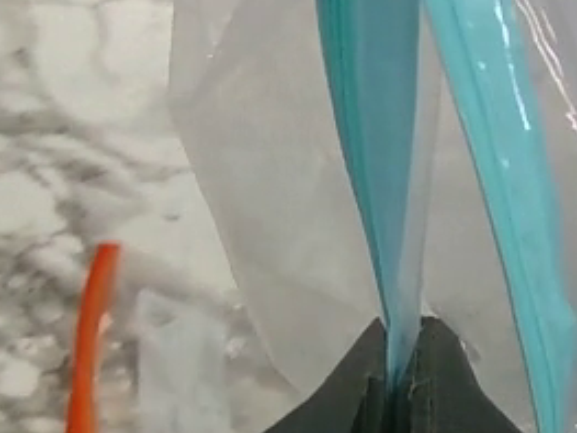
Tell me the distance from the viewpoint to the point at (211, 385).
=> 53.6 cm
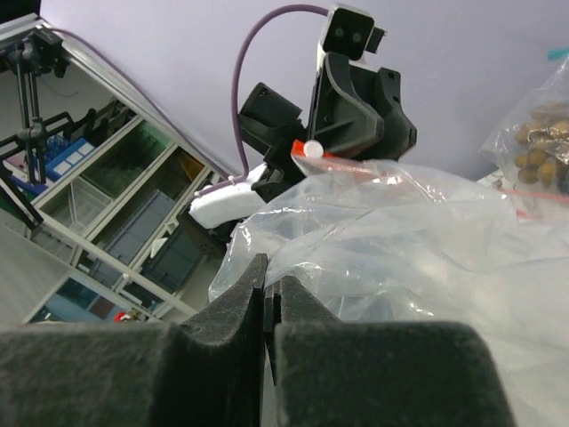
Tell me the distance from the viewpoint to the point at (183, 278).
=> 211.1 cm
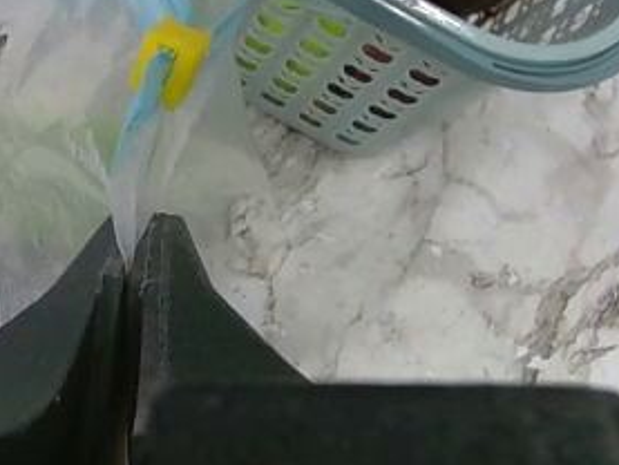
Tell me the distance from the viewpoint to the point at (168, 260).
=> 11.7 cm
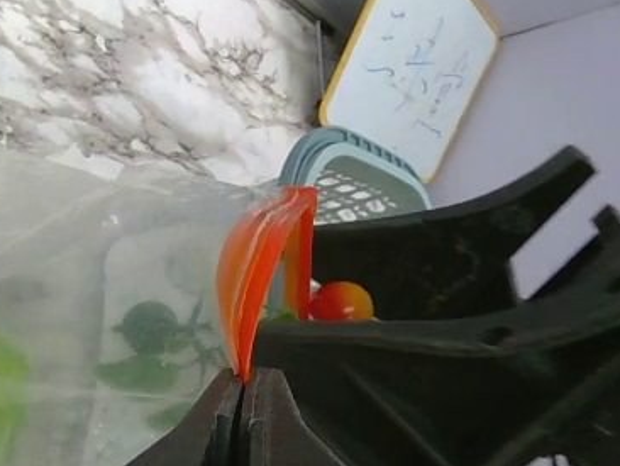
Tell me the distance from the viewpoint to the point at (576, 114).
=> 84.4 cm
